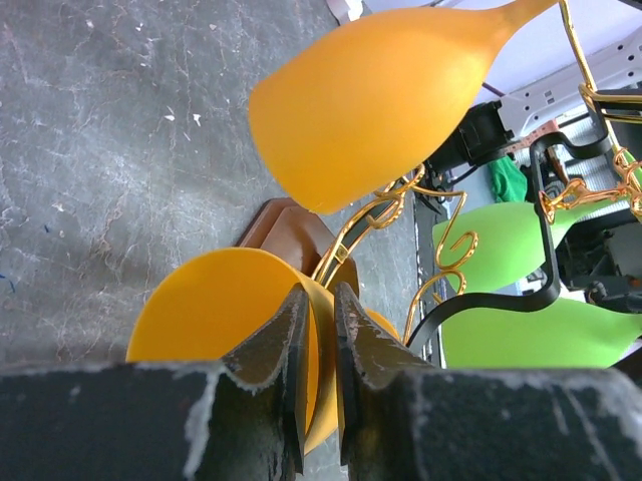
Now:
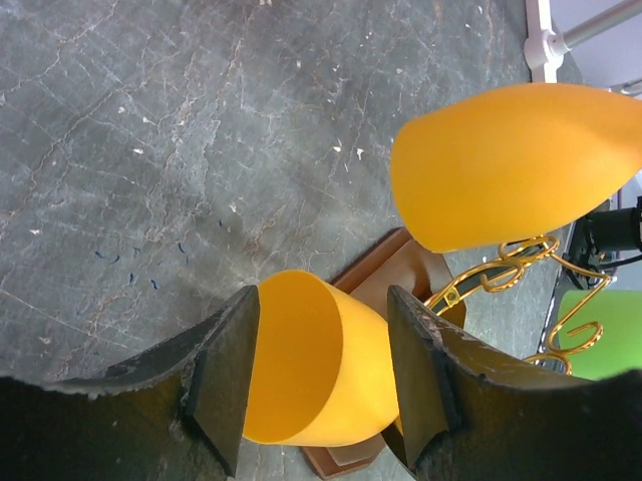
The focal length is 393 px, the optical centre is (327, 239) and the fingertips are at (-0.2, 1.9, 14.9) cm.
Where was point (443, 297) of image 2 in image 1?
[333, 255]
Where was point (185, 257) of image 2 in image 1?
[7, 282]
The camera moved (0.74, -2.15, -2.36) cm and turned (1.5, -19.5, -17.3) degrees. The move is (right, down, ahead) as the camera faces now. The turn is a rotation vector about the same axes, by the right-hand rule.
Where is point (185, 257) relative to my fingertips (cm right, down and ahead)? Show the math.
Same point in image 1: (7, 282)
Lens distortion: small
With the camera's turn undone = (7, 282) rotated by (-1.5, 19.5, 17.3) degrees = (185, 222)
Shift in y = 222 - 257 = -35 px
Pixels from centre = 222 - 239 = -17 px
Depth = (focal length * move down - pixels from centre * move ahead) / shift = (393 * (-2.15) - (-17) * (-2.36)) / (-35) = (-844.95 - 40.12) / (-35) = -885.07 / (-35) = 25.3 cm
Right of the camera = (x - centre x) * depth / focal length = (185 - 327) * 25.3 / 393 = -9.1 cm
Down from the camera = (y - centre y) * depth / focal length = (257 - 239) * 25.3 / 393 = 1.2 cm
From the fingertips = (right, down, depth) - fingertips = (-9.1, 1.2, 25.3) - (-0.2, 1.9, 14.9) = (-8.9, -0.7, 10.4) cm
Is that point where the fingertips would close? no
